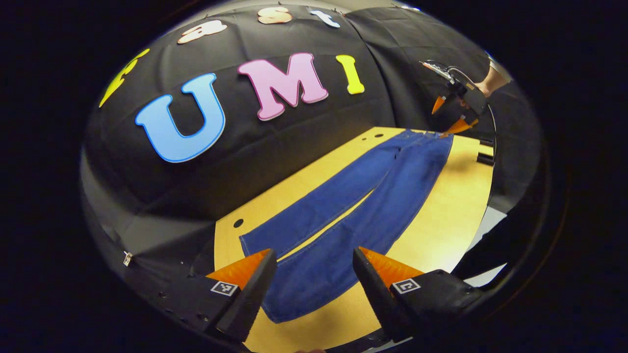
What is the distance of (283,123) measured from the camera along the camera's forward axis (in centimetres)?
57.8

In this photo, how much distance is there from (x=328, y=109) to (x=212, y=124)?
49.7cm

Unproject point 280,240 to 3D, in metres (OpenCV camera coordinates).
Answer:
(-0.089, 0.189, 0.390)

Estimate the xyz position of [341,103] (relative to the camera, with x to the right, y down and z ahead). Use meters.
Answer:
(0.138, -0.420, 0.670)

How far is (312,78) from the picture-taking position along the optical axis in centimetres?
53.1

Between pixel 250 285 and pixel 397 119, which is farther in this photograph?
pixel 397 119

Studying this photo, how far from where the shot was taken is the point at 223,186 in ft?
1.81

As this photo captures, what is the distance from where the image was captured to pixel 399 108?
853 mm

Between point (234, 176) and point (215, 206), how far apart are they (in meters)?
0.17

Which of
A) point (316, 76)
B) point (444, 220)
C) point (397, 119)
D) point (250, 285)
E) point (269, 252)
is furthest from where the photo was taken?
point (397, 119)

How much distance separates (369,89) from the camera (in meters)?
0.72

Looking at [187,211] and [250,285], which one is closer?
[250,285]

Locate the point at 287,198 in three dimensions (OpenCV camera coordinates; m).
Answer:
(-0.094, 0.080, 0.563)

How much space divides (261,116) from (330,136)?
1.135 ft

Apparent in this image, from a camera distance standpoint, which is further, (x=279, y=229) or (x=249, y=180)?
(x=249, y=180)

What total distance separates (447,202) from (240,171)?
0.68 meters

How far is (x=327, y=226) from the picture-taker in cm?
38.4

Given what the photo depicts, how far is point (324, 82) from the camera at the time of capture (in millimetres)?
572

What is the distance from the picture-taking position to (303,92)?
1.783 feet

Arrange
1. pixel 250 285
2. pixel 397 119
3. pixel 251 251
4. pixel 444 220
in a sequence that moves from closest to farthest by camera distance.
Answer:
pixel 250 285 < pixel 444 220 < pixel 251 251 < pixel 397 119

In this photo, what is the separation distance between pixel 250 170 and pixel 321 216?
0.36m

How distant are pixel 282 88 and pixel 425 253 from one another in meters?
0.69

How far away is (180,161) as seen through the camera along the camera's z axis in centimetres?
40.0
